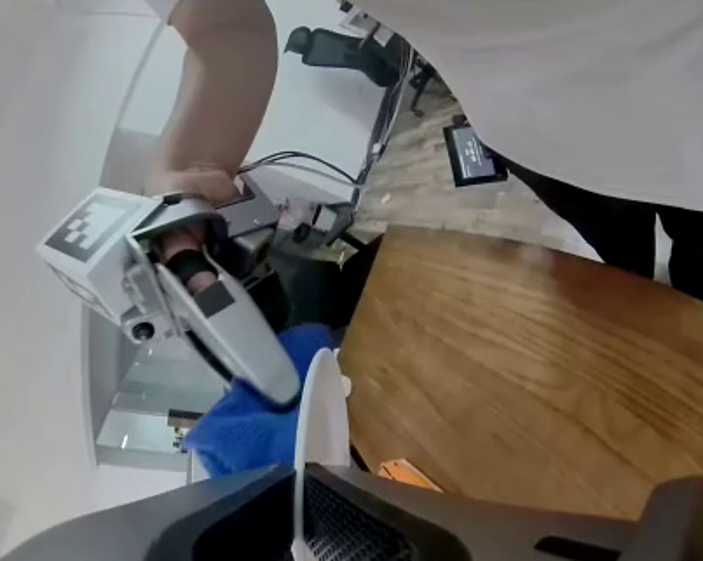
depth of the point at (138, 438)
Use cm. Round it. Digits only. 260
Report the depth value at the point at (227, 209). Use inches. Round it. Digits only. 7
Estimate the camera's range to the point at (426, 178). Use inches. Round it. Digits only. 76
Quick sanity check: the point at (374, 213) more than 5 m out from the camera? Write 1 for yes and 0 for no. 0
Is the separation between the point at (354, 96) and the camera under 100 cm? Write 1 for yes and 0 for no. 0
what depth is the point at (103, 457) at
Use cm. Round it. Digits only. 182
